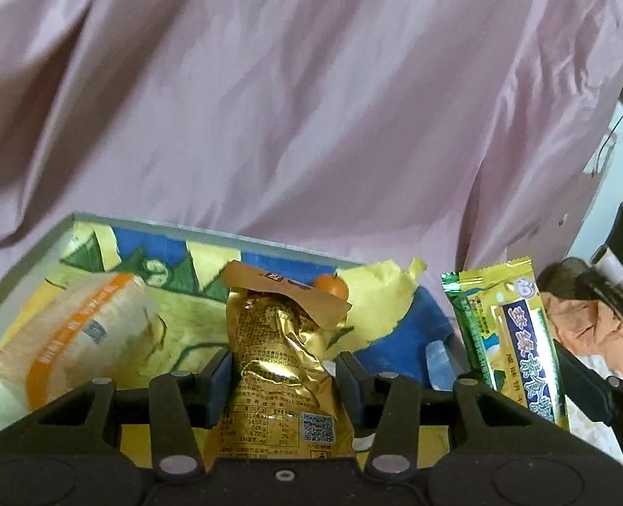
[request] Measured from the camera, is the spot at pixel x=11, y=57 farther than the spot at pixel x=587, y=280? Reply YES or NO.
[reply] NO
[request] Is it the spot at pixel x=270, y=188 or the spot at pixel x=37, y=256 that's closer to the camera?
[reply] the spot at pixel x=37, y=256
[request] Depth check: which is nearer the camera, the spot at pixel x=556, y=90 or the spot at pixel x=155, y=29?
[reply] the spot at pixel x=155, y=29
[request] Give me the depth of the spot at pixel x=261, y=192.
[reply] 38.0 centimeters
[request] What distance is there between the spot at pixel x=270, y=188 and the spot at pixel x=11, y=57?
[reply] 28.2 centimeters
